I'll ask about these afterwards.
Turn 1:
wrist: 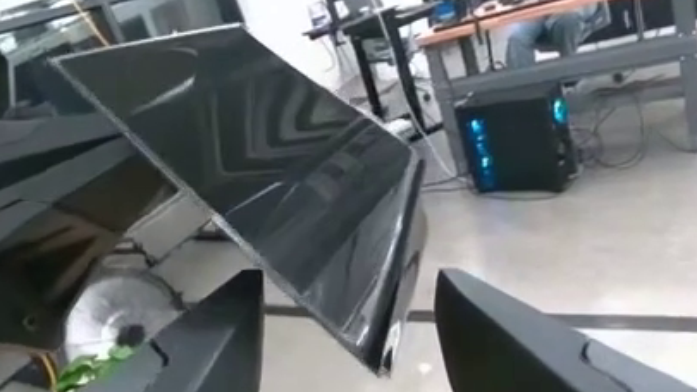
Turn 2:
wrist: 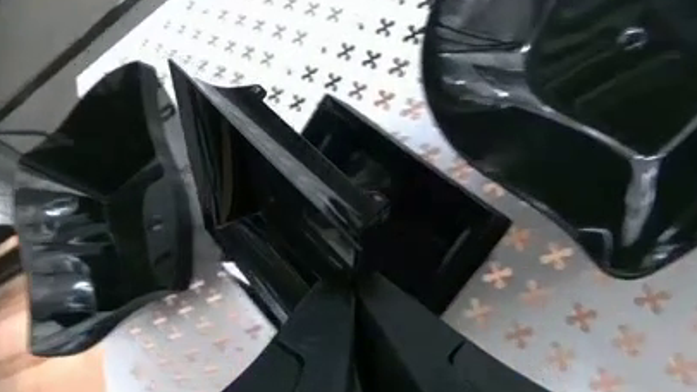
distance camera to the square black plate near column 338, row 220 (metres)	0.1
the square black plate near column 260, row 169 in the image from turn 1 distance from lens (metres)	0.1
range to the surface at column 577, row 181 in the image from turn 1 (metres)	2.8
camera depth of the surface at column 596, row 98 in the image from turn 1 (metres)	3.0
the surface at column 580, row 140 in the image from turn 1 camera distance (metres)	2.9
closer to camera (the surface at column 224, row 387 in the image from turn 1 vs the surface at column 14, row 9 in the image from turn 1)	surface at column 224, row 387 in the image from turn 1
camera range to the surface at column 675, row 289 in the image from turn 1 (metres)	1.9
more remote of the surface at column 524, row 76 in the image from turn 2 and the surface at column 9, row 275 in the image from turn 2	surface at column 9, row 275 in the image from turn 2
